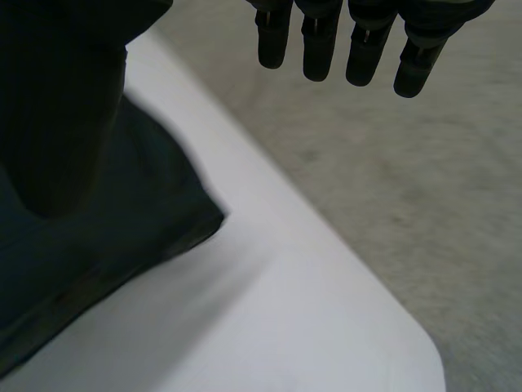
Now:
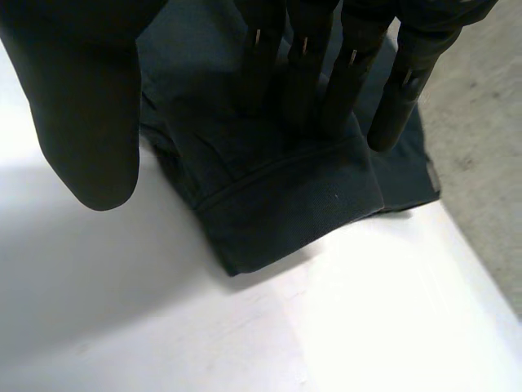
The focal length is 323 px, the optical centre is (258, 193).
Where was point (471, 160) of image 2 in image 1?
[313, 151]
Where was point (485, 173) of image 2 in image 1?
[327, 161]
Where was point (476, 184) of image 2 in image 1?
[322, 171]
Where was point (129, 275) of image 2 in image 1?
out of view
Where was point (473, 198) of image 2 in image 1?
[323, 184]
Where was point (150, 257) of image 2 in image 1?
out of view
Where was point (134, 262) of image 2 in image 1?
out of view
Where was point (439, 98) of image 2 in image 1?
[275, 100]
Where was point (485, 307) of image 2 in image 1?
[339, 284]
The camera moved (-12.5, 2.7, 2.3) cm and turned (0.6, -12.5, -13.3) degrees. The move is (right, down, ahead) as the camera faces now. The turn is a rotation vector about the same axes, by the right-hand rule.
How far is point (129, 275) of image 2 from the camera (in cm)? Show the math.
Same point in image 1: out of view, so can't triangulate
Depth ≈ 16.1 cm
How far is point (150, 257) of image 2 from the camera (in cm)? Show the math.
Same point in image 1: out of view, so can't triangulate
Depth ≈ 17.3 cm
